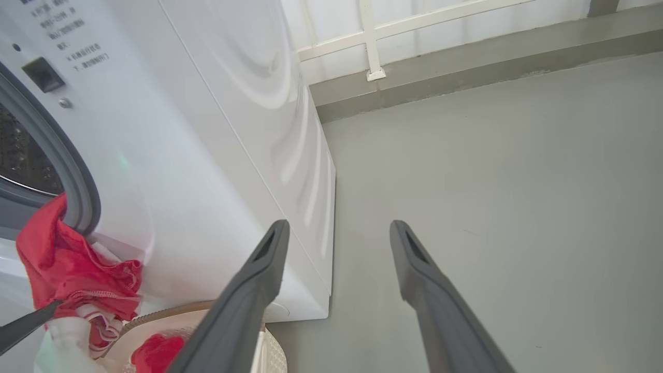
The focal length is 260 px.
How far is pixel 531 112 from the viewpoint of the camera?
679 mm

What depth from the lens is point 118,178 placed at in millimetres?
248

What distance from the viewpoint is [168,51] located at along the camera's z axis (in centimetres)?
17.5

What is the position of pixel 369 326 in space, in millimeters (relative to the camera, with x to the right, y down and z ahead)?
(63, 232, 421)

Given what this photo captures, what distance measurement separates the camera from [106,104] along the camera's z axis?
0.173 meters

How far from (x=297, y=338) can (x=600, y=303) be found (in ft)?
1.528

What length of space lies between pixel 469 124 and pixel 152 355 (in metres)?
0.863

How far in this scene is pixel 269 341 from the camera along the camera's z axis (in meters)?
0.340

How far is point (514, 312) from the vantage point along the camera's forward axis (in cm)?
37.5

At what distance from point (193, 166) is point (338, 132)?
71.5 centimetres

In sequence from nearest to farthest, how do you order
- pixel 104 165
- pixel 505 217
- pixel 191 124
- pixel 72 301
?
pixel 191 124 → pixel 104 165 → pixel 72 301 → pixel 505 217

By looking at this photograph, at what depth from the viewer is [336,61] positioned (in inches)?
38.61

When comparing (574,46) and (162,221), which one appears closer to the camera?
(162,221)

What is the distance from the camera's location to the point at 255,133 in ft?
0.931

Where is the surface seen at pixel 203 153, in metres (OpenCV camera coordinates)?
(-0.102, -0.026, 0.202)

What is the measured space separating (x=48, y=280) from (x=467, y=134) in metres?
0.847

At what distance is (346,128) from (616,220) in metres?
0.701

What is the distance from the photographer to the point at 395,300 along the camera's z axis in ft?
1.439

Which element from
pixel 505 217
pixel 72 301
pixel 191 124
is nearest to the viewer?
pixel 191 124

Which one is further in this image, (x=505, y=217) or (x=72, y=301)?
(x=505, y=217)

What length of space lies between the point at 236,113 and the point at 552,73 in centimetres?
99.2

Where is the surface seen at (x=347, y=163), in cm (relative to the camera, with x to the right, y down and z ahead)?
(4.7, -6.7, 75.1)

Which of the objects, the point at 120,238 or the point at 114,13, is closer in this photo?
the point at 114,13
